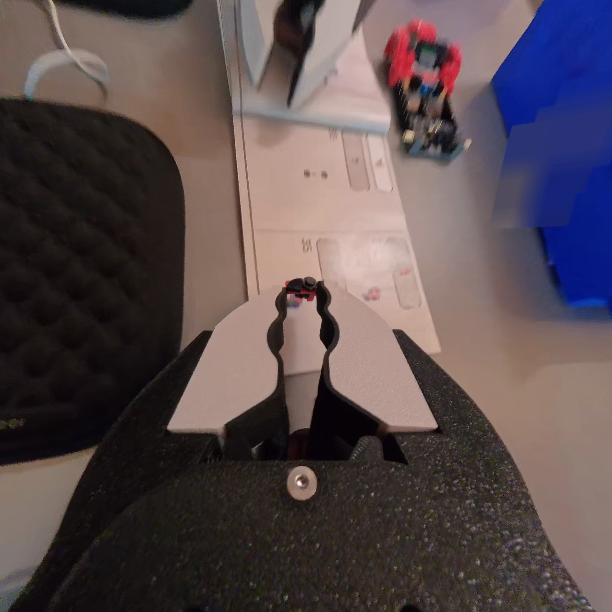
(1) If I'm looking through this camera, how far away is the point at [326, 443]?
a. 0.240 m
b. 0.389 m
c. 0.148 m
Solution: c. 0.148 m
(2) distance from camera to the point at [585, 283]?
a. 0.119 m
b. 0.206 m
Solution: b. 0.206 m
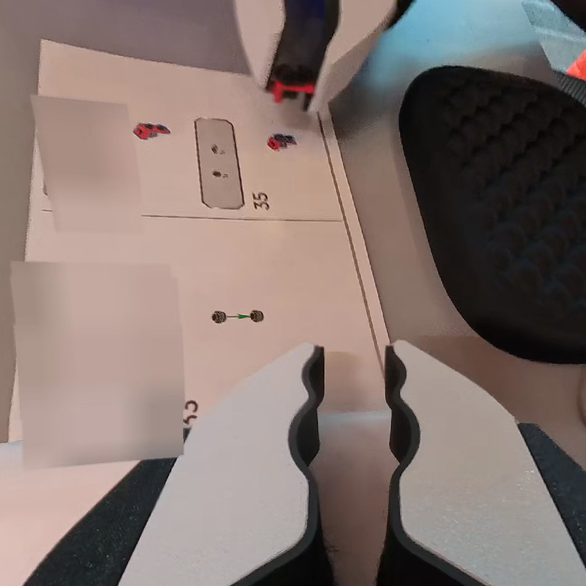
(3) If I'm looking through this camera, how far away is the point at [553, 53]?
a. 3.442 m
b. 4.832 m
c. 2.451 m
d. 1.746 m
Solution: d. 1.746 m
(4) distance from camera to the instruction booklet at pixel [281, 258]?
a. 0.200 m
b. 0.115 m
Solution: a. 0.200 m
